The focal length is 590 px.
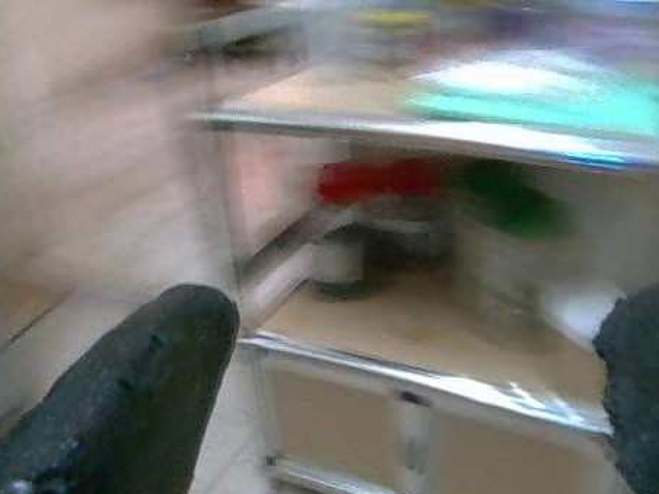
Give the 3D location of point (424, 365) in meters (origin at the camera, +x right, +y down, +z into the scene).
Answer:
(0.136, 0.168, 0.829)

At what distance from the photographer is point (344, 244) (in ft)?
3.189

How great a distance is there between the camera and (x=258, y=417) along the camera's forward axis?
99.2 centimetres

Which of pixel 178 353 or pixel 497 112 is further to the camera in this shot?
pixel 497 112

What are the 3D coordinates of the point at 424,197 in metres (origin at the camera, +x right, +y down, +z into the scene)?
(0.155, -0.080, 0.943)

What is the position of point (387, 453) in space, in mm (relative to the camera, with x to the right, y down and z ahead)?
(90, 323, 912)

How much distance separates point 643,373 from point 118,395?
71mm

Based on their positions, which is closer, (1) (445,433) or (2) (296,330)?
(1) (445,433)

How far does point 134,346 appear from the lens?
7.6cm

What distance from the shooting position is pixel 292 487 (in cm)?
108.9

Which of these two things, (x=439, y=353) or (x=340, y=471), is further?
(x=340, y=471)

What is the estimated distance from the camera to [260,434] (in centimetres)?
101.4

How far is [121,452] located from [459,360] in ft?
2.609

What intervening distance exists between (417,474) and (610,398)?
2.838 ft

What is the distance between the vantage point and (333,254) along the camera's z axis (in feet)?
3.199

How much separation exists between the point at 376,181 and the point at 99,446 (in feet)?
3.053

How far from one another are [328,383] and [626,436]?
826 mm

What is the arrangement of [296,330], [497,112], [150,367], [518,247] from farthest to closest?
[296,330] → [518,247] → [497,112] → [150,367]

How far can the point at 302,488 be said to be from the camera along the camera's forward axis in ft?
3.552

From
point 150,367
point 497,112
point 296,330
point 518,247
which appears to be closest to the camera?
point 150,367

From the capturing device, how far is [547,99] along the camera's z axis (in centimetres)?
63.9

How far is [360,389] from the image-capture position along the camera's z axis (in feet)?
2.818

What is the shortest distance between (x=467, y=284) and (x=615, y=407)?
861 millimetres
